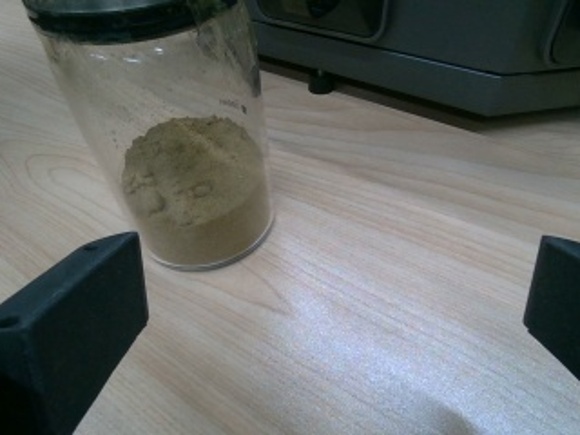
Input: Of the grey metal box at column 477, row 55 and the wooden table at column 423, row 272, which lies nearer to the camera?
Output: The wooden table.
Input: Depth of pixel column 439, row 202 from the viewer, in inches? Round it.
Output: 8 in.
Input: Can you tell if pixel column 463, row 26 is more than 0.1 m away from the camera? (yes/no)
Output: Yes.
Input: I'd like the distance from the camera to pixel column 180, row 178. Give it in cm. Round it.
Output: 14 cm.
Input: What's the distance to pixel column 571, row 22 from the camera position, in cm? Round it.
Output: 18 cm.
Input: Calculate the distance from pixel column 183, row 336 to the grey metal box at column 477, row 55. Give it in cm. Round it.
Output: 20 cm.
